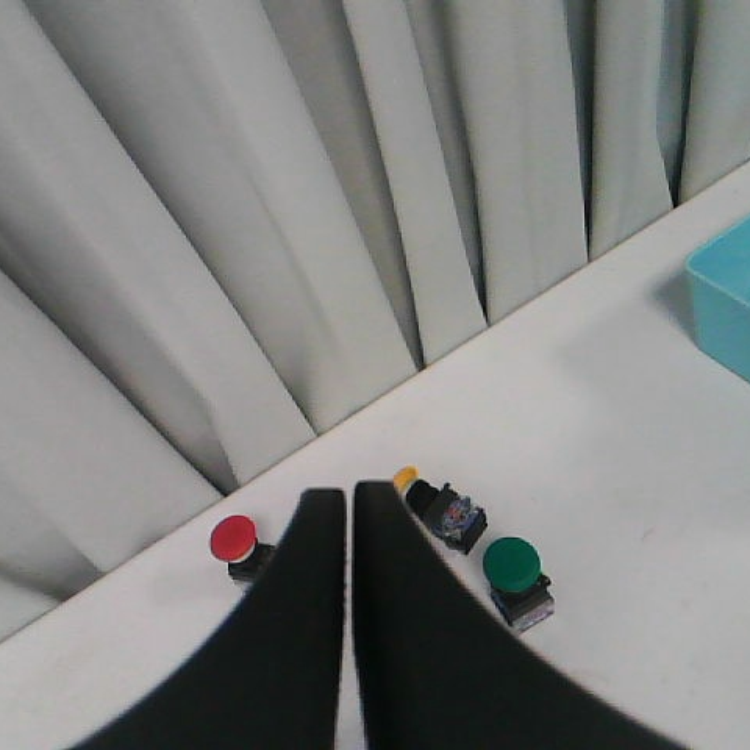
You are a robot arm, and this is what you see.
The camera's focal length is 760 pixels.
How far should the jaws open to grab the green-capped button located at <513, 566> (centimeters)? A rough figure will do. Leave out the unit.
4
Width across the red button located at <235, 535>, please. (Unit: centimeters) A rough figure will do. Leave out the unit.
4
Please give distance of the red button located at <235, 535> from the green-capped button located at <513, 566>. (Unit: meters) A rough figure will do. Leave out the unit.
0.22
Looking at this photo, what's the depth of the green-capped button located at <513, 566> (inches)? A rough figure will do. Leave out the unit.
20
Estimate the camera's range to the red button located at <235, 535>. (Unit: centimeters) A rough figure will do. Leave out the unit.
60
